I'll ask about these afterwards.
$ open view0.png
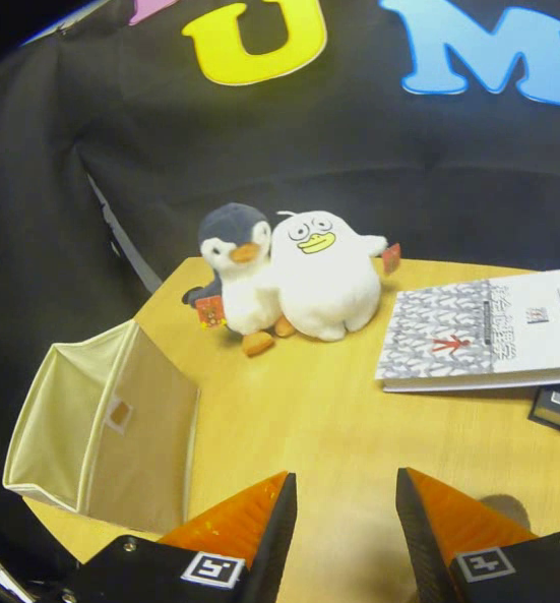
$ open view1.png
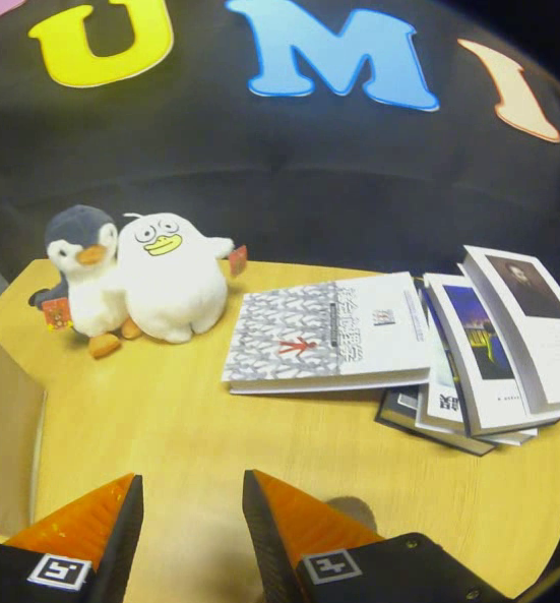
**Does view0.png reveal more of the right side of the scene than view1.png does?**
no

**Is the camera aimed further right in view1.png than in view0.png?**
yes

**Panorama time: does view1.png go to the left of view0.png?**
no

